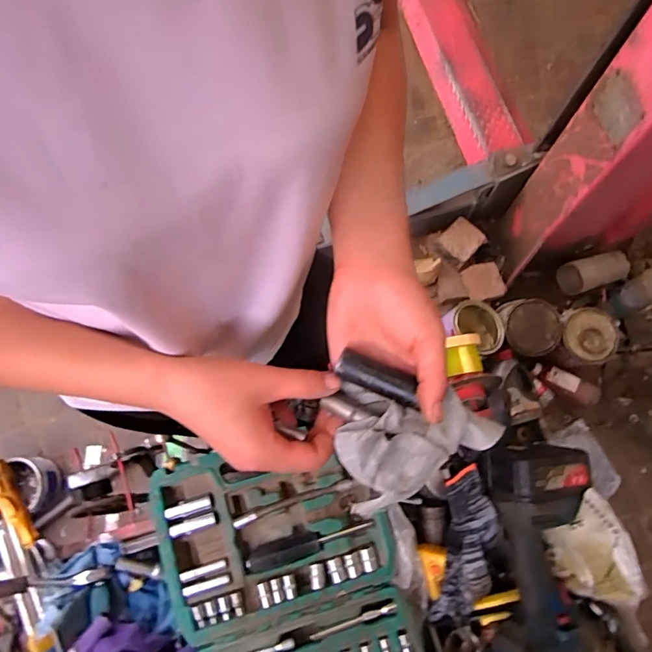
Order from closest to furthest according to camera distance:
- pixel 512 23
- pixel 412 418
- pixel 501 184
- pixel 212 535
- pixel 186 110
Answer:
pixel 186 110 < pixel 412 418 < pixel 212 535 < pixel 501 184 < pixel 512 23

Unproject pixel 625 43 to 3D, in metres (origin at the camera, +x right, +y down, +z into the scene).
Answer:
(0.578, -0.546, 0.886)

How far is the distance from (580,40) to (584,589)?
2042 millimetres

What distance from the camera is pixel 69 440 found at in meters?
1.269

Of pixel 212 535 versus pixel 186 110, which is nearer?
pixel 186 110

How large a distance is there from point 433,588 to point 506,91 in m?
1.727

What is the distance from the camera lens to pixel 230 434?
307 millimetres

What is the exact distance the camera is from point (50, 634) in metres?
0.481

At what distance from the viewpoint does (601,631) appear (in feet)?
1.737

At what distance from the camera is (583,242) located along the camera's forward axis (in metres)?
1.287

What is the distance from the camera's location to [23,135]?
0.534ft

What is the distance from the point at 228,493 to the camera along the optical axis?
527mm

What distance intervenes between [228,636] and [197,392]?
1.096 feet

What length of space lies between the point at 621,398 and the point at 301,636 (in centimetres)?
119.5

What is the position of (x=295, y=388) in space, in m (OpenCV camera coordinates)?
(-0.022, 0.044, 0.328)

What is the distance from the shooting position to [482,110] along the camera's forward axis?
1646mm

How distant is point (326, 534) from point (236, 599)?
0.388ft

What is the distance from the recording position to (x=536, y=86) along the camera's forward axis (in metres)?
1.772

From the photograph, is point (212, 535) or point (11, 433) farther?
point (11, 433)

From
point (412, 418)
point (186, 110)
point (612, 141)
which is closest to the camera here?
point (186, 110)

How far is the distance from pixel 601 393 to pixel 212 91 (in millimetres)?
1444

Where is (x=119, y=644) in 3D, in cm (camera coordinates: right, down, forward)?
(-22.1, 34.2, 49.2)

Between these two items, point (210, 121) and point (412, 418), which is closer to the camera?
point (210, 121)
